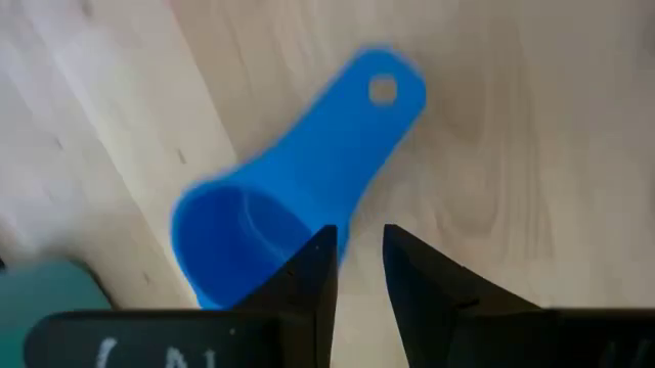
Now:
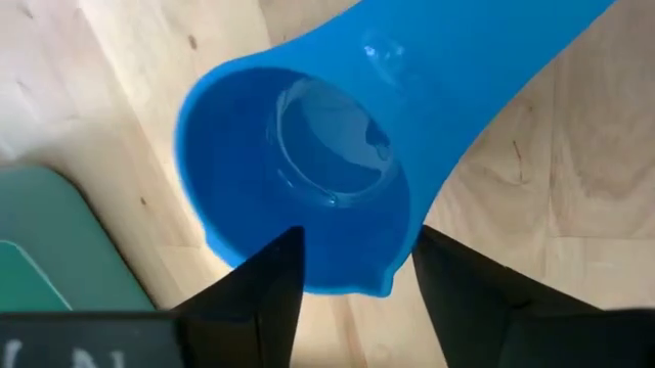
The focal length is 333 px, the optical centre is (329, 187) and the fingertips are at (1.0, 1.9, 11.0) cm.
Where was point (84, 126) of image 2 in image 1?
[97, 220]
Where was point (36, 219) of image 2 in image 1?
[58, 303]
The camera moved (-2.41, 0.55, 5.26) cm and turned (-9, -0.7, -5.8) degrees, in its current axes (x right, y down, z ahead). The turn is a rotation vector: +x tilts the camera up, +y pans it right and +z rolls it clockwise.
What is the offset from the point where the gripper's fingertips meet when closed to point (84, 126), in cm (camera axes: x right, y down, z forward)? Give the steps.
Same point in image 1: (97, 220)
Lens distortion: small
Without the rotation = (97, 220) rotated by (9, 0.7, 5.8) degrees = (103, 144)
Disparity in x = 103 - 84 = 19 px
Pixels from centre = 103 - 329 = -226 px
Depth = (focal length * move right - pixels from centre * move ahead) / disparity = (333 * (-2.41) - (-226) * 5.26) / 19 = (-802.53 - (-1188.76)) / 19 = 386.23 / 19 = 20.3 cm
Right of the camera ~ -15.2 cm
Down from the camera ~ -3.8 cm
Offset = (right, down, depth) - fingertips = (-15.2, -3.8, 20.3) - (1.0, 1.9, 11.0) = (-16.2, -5.7, 9.3) cm
Would the fingertips close on that exact spot? no
